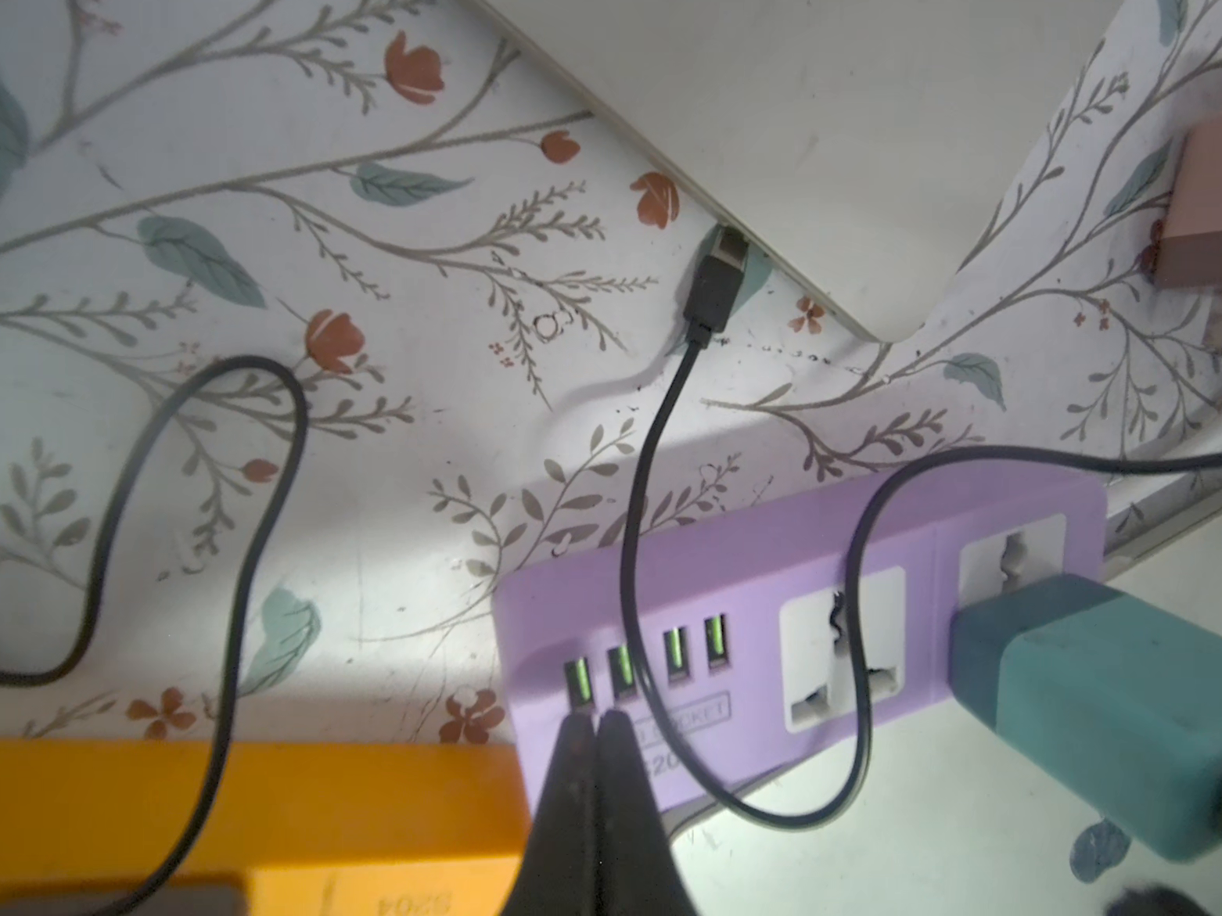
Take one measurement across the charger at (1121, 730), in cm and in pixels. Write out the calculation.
Actual span ≈ 4.5 cm
Endpoints: (1088, 803), (1174, 614)
Apparent span = √((1174 − 1088)² + (803 − 614)²) = 208 px
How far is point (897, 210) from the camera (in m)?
0.120
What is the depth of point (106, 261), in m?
0.096
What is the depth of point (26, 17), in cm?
8.7
